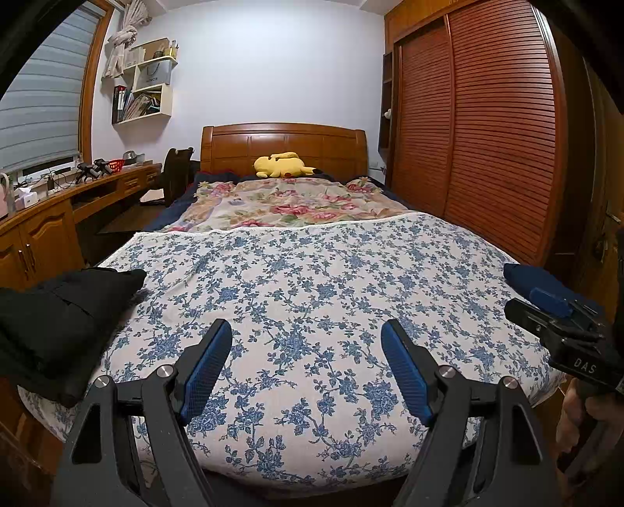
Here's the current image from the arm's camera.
Now find how far the spot at 282,314 is from the spot at 257,58. I need it in centimeters. No need to be exact. Digits only.
Answer: 217
Locate the pink floral blanket with one point.
Answer: 289,203
Tell me how far into the scene the spot at 343,444 sits, measured from the camera. I need it in centimeters. No need to be exact. Digits only.
Answer: 22
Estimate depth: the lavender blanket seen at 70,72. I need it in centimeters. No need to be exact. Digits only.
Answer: Lavender blanket not visible
Point to the headboard, then give the depth in centimeters.
Answer: 285,144, 182 cm
Give a pixel on the blue floral sheet, and its distance along the optical axis in centimeters.
Answer: 312,273, 61 cm
If you measured straight from the wooden wardrobe seen at 488,137 to the spot at 280,276 with a ruler, what would you get? I need it in centimeters. No need to be exact. Digits only.
Answer: 108
